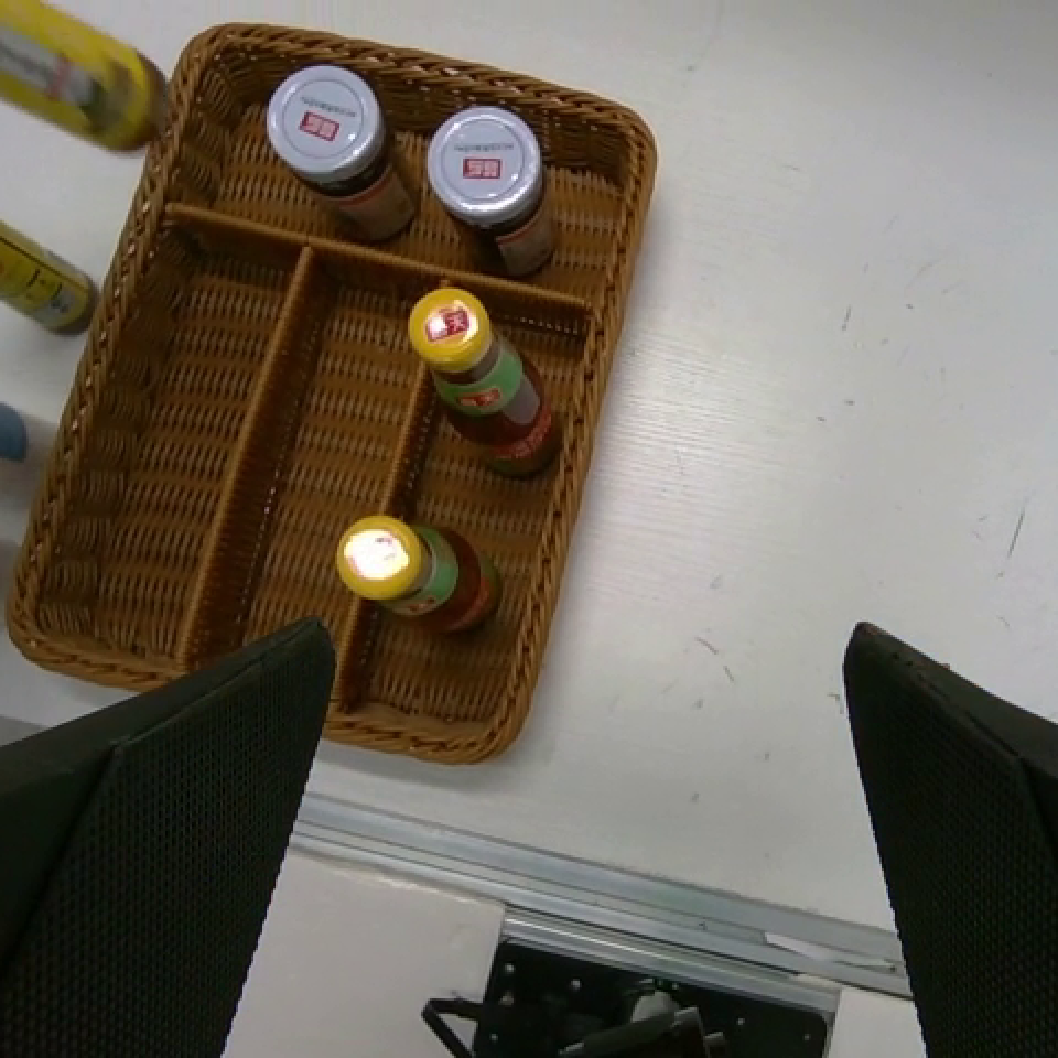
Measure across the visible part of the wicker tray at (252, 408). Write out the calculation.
Actual size ≈ 29.4 cm
Opposite edges: (93, 326), (590, 446)
Size in pixels = √((590 - 93)² + (446 - 326)²) = 511 px
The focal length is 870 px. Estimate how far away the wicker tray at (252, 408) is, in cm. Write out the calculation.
Depth = focal length × actual size / size in pixels = 870 × 29.4 / 511 = 50.1 cm
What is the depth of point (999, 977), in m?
0.088
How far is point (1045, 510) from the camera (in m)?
0.546
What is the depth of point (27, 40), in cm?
31.5
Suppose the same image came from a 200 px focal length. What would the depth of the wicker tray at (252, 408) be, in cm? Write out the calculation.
Depth = focal length × actual size / size in pixels = 200 × 29.4 / 511 = 11.5 cm
